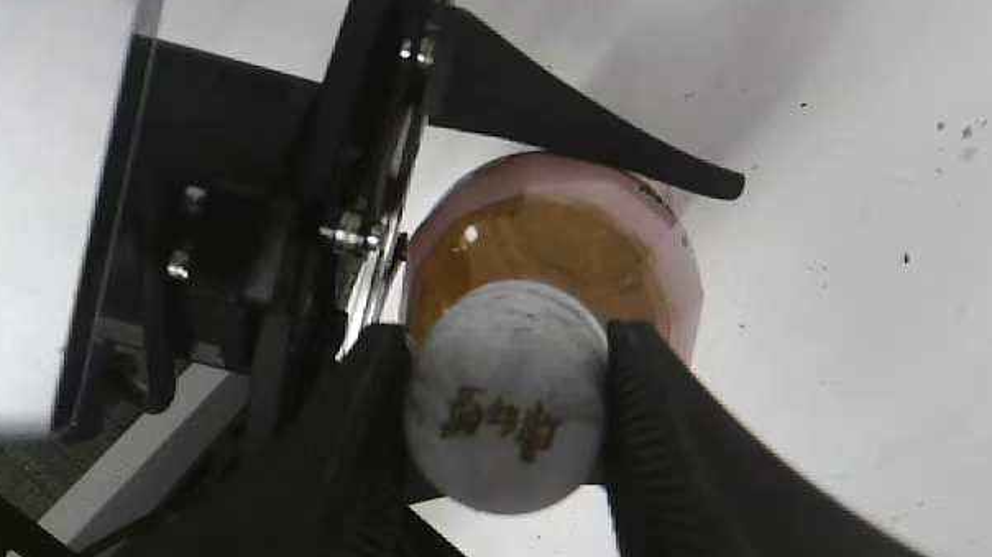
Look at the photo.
What's the lateral misalignment of the bottle near (555, 239) relative to the jaws in cm? Number only. Positive means right.
Answer: 0.9
Teleop check — nudging the hand 7 centimeters forward, would it still be short of the bottle near (555, 239)? Return a boolean.
Answer: False
I want to know the distance between the gripper fingertips and the cap near (511, 419). Measure in cm. Number only.
Answer: 1.7
